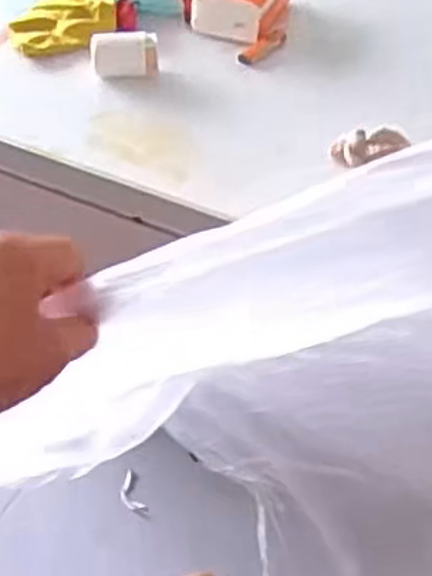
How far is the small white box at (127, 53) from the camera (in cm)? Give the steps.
Edges: (90, 56), (157, 56)
Actual span: about 8.1 cm
Apparent span = 157 - 90 = 67 px
Focal length: about 850 px
Depth = focal length * actual span / apparent span = 850 * 8.1 / 67 = 102.8 cm
